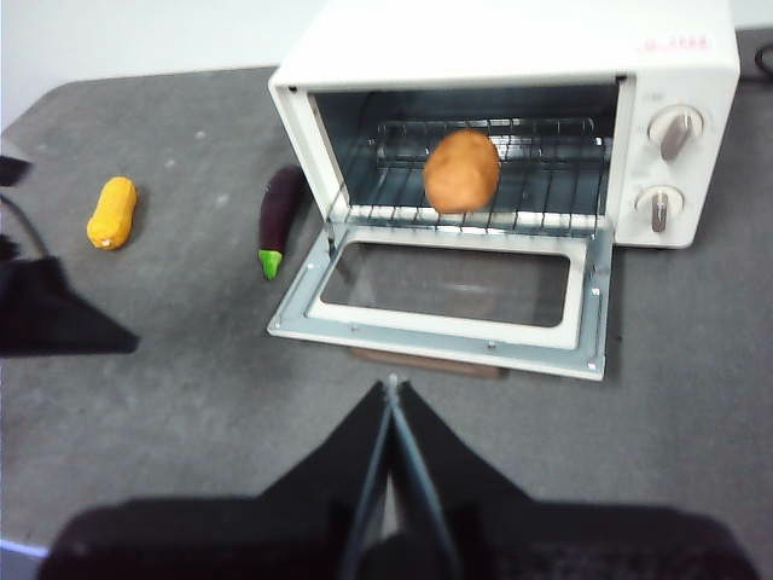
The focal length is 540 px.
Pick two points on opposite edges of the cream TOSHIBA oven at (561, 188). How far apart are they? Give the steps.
Real span ≈ 35.6 cm
Edges: (310, 188), (705, 189)
Apparent span = √((705 - 310)² + (189 - 188)²) = 395 px
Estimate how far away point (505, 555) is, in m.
0.053
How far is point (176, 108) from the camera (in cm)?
89.0
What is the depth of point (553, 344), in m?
0.428
